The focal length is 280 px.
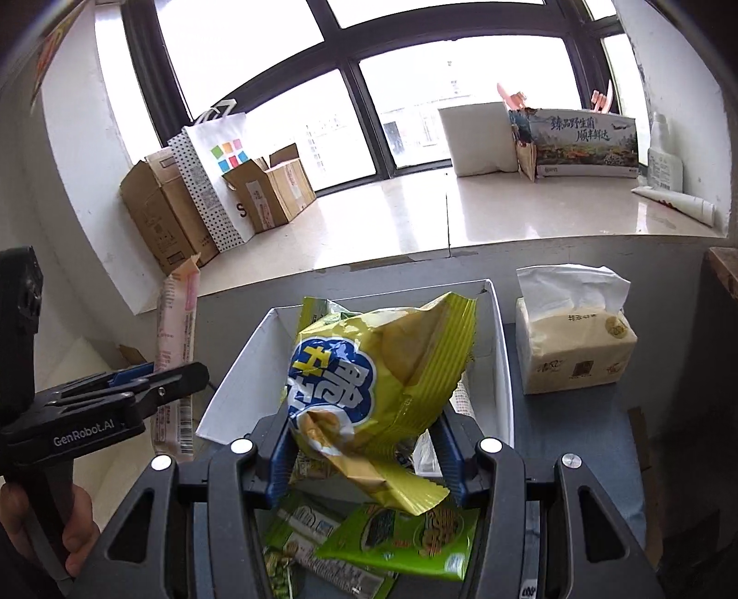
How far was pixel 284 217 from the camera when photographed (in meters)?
0.72

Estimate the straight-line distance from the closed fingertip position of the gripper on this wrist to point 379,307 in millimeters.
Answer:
211

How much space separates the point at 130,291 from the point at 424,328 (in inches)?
37.98

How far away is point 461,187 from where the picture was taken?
1.739ft

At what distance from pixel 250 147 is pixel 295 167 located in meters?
0.19

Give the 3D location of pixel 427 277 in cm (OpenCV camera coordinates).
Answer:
(8.6, -5.6, 37.5)

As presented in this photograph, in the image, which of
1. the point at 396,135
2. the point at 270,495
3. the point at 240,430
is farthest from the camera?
the point at 396,135

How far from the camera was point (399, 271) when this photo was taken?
15.04 inches

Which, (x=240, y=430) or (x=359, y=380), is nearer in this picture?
(x=359, y=380)

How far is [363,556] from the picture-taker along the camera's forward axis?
0.551ft

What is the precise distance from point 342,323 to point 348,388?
0.082 feet

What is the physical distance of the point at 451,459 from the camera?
0.250 feet

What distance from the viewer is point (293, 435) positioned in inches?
3.51

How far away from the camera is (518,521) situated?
0.145 feet

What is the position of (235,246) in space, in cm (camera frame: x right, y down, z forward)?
(-37.4, -21.2, 74.6)

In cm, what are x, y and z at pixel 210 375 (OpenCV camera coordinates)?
(-46.1, 17.0, 75.6)

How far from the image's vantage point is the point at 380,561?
0.511 ft

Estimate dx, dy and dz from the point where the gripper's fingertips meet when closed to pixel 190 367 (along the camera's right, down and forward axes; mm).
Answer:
(-107, -7, 21)

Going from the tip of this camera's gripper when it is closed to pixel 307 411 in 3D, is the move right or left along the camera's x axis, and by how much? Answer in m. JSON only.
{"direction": "left", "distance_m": 0.019}

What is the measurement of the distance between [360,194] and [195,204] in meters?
0.48

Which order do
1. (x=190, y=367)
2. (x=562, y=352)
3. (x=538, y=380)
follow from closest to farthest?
(x=190, y=367) → (x=562, y=352) → (x=538, y=380)

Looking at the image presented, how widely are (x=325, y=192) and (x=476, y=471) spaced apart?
0.95m

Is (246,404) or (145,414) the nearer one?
(145,414)

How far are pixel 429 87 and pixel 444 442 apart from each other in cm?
90.2

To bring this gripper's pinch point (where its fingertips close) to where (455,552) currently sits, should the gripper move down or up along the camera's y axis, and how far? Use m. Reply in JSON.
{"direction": "down", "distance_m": 0.124}

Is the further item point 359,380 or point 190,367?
point 190,367

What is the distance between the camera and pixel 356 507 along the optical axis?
0.24m
